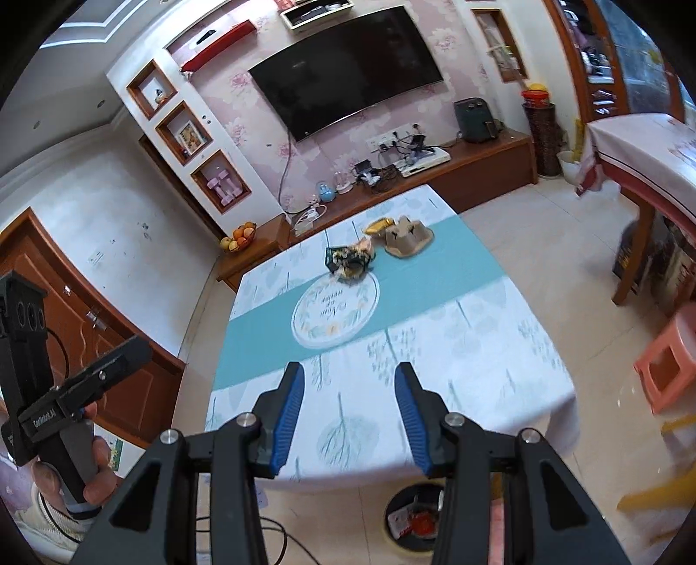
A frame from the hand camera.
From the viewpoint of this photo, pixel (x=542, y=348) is 29 cm away.
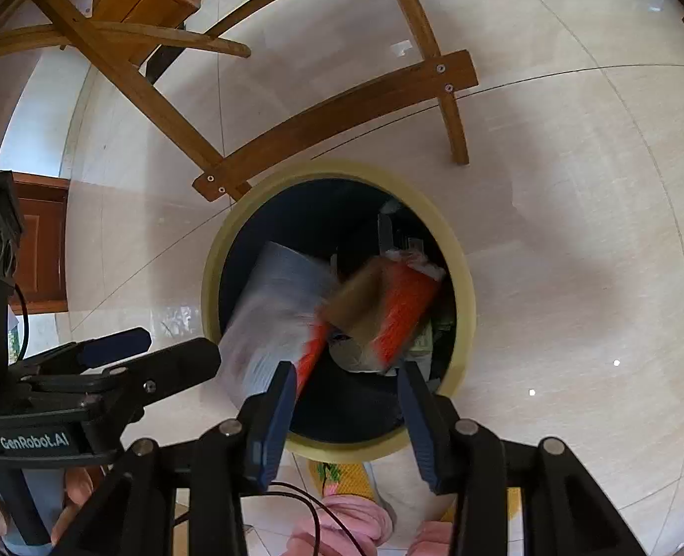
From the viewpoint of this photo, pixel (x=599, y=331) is 31 cm away.
